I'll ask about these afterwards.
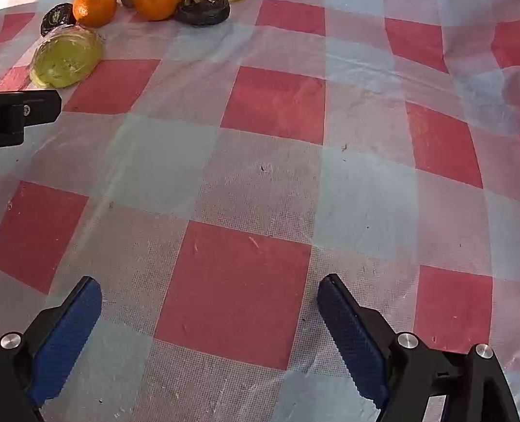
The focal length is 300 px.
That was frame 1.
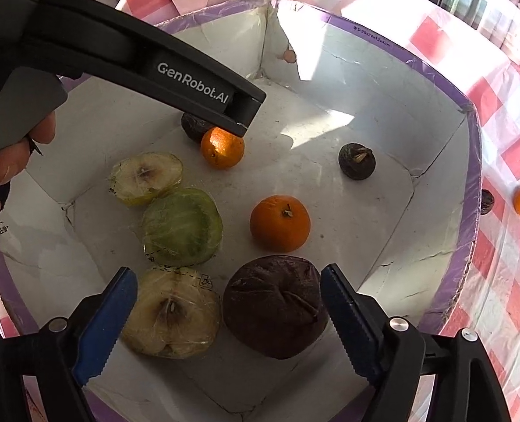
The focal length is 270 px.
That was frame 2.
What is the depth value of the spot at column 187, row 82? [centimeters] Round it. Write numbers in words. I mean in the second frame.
Seven centimetres
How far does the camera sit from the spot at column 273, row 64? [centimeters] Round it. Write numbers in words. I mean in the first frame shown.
Eighteen centimetres
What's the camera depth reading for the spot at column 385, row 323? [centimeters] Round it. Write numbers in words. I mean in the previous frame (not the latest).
Nine centimetres
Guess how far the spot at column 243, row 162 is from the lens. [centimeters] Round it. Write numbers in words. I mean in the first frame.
Fifteen centimetres
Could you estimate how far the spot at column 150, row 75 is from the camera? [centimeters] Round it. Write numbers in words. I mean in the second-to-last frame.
Seventeen centimetres
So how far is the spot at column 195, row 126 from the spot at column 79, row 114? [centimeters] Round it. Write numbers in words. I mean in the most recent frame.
Eleven centimetres
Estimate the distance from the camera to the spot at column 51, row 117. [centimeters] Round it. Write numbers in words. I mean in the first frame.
Thirteen centimetres
